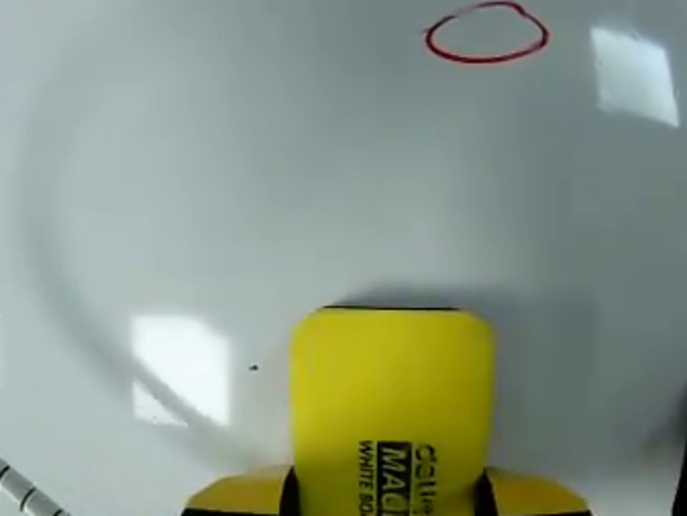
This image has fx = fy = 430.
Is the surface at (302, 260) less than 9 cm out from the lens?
no
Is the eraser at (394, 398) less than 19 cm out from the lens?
yes
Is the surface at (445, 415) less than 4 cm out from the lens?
no
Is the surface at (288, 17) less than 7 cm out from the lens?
no
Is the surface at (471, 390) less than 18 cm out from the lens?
yes
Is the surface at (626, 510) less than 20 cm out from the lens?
yes
